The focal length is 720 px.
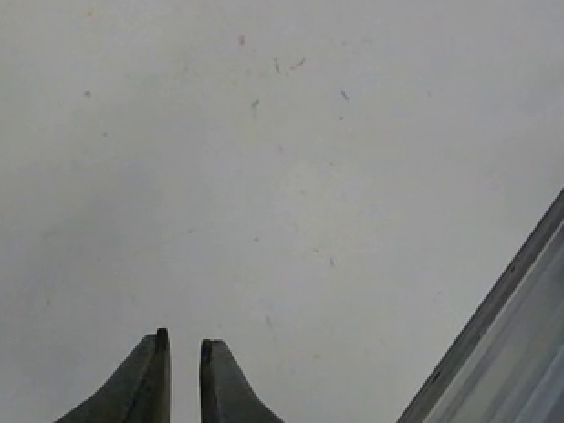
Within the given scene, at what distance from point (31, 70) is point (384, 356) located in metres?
0.28

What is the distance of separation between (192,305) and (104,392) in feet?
0.94

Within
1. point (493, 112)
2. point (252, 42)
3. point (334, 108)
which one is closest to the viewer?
point (252, 42)

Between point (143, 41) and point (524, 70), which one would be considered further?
point (524, 70)

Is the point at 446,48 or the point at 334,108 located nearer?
the point at 334,108

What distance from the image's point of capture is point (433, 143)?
0.51 metres

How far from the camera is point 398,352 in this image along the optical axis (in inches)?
18.56

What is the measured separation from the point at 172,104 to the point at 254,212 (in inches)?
3.07

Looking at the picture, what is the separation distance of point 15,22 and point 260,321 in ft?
0.69

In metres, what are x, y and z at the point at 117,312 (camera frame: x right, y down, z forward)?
(-0.086, 0.053, 0.367)

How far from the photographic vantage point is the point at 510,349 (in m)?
0.53

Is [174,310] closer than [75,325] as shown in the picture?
No

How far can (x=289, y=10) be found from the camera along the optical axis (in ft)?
1.48

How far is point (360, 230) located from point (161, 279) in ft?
0.47

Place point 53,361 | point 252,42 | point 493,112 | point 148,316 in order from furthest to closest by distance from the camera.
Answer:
1. point 493,112
2. point 252,42
3. point 148,316
4. point 53,361

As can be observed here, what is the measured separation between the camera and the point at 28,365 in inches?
13.29

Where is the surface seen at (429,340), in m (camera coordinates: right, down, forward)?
(0.099, 0.087, 0.488)

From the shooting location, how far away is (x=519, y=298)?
1.770 feet

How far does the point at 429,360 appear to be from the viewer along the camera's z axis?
0.49 m

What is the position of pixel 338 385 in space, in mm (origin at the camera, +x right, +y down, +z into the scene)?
(35, 108, 442)

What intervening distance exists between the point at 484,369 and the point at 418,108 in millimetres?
188

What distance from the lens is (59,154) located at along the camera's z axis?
36.0 cm

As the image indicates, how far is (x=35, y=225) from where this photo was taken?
1.143 ft
